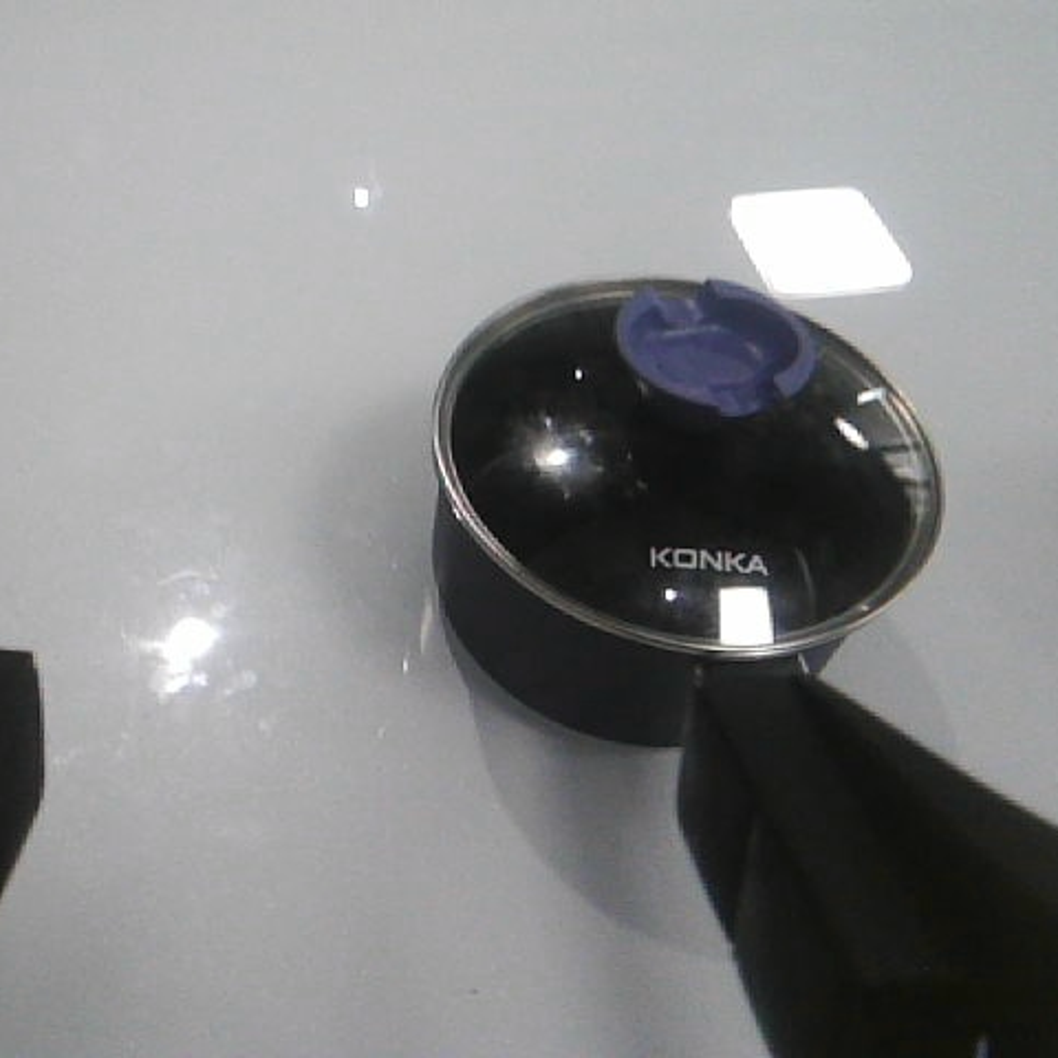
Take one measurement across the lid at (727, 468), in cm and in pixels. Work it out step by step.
Physical size ~ 16.9 cm
Opposite edges: (439, 468), (935, 468)
Apparent size = 935 - 439 = 496 px
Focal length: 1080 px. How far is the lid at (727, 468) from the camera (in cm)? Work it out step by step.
Distance = focal length * physical size / apparent size = 1080 * 16.9 / 496 = 36.8 cm
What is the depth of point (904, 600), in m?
0.441
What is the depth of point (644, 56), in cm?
69.7
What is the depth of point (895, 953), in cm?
7.3
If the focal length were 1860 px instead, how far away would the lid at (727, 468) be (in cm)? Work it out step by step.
Distance = focal length * physical size / apparent size = 1860 * 16.9 / 496 = 63.4 cm
